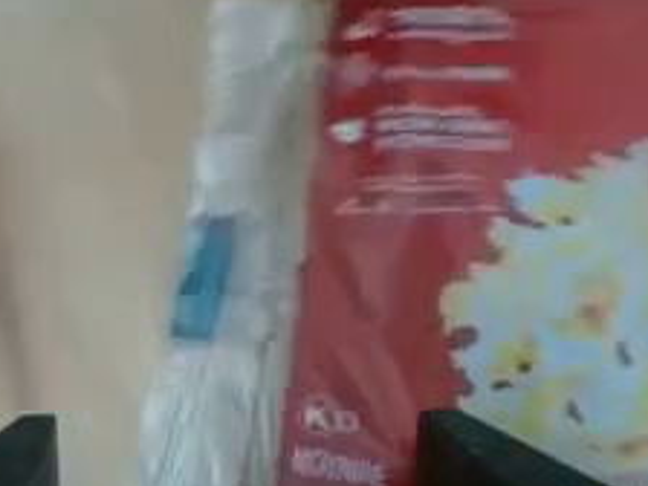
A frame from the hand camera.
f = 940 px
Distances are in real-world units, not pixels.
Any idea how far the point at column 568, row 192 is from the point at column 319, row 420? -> 4.6 centimetres
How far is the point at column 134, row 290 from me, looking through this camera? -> 13.1 centimetres
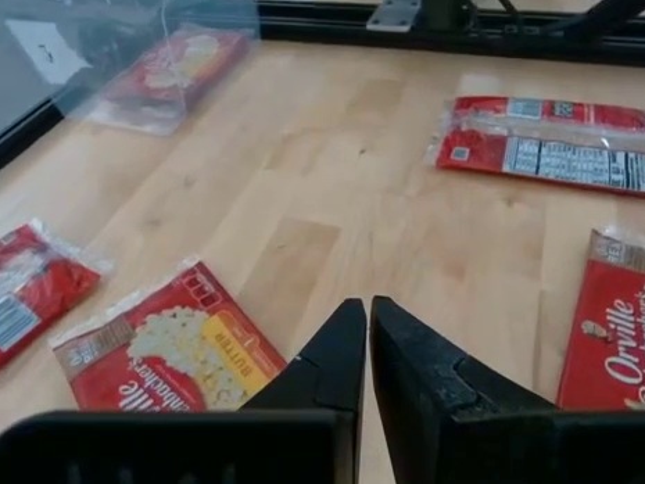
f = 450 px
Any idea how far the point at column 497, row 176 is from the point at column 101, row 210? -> 32.5 centimetres
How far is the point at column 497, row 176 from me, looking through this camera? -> 35.3 centimetres
